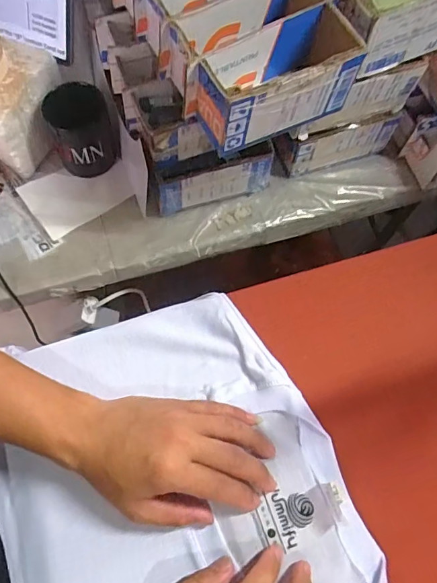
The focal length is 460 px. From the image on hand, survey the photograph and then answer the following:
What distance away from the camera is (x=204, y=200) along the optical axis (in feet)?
2.074

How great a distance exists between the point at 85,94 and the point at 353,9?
33.0cm

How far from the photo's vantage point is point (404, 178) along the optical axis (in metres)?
0.675

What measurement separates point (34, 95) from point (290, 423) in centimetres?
50.7

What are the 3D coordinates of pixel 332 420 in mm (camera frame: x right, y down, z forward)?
(102, 117, 416)

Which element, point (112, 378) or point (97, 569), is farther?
point (112, 378)

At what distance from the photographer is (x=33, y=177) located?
0.640 m

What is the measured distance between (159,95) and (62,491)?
426mm

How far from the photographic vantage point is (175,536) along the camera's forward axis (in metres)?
0.363

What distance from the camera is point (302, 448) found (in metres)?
0.393

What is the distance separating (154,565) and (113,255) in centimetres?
37.4

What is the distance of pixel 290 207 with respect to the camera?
2.126 feet

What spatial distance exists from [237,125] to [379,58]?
0.685 feet

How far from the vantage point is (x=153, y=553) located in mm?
358

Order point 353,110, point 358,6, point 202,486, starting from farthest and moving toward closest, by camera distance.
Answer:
1. point 353,110
2. point 358,6
3. point 202,486

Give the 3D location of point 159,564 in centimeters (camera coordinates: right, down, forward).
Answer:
(-4.7, 21.7, 35.6)

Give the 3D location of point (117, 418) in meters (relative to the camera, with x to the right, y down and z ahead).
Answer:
(-0.080, 0.101, 0.356)

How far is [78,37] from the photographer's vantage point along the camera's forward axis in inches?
24.39

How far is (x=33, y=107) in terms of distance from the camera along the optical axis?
583 millimetres

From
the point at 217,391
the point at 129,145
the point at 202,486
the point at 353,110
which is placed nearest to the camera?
the point at 202,486

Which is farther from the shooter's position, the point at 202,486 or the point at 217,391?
the point at 217,391

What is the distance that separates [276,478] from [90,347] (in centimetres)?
20.2

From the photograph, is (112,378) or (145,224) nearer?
(112,378)
